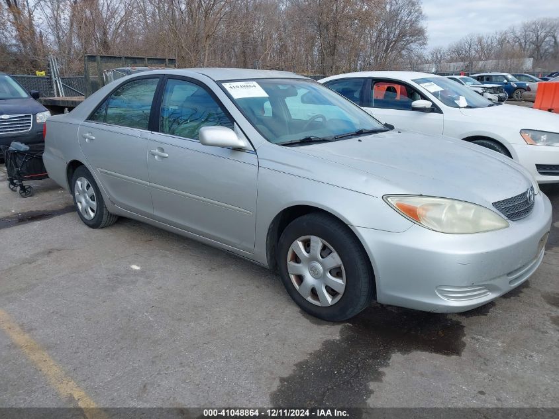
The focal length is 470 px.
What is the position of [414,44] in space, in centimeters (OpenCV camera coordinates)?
(1088, -1331, 3782)

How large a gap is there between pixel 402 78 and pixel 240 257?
12.7ft

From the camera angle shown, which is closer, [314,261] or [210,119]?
[314,261]

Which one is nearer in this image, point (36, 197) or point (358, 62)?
point (36, 197)

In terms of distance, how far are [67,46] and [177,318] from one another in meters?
22.6

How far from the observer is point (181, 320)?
313cm

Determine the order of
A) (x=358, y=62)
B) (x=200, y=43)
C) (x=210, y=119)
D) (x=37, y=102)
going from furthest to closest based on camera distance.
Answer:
(x=358, y=62) → (x=200, y=43) → (x=37, y=102) → (x=210, y=119)

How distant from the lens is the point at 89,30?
2198 cm

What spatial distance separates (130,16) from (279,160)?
21899 mm

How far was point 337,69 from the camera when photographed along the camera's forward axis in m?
27.5

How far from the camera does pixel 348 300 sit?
9.39ft

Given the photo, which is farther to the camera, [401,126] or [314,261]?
[401,126]

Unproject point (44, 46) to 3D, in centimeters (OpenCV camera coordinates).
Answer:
(-1099, -762, 2191)

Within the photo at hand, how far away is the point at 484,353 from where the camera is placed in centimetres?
272

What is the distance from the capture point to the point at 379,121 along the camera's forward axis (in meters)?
4.31

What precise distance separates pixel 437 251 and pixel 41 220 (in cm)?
452

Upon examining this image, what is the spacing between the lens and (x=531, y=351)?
8.96 ft

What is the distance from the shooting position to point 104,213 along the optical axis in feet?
15.5

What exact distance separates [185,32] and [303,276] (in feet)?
56.8

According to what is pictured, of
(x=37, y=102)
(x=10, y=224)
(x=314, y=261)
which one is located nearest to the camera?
(x=314, y=261)

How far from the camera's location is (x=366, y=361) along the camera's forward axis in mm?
2655

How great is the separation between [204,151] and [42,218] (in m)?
2.96

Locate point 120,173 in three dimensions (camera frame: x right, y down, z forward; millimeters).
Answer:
(-1440, -325, 4253)
